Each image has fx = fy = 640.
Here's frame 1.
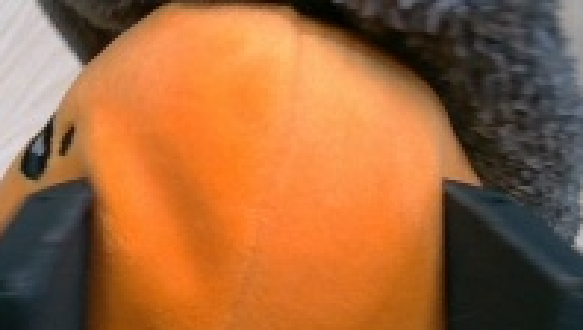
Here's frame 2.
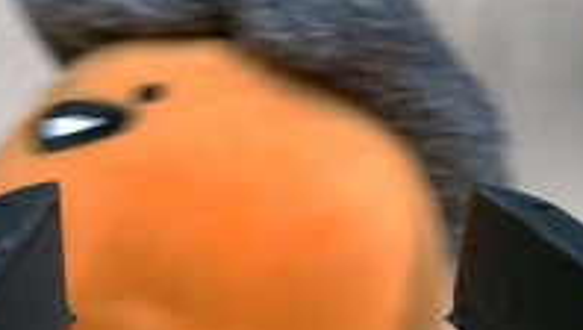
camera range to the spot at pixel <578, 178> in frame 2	0.274 m
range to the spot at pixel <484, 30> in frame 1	0.116 m
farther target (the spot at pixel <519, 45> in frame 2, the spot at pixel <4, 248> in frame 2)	The spot at pixel <519, 45> in frame 2
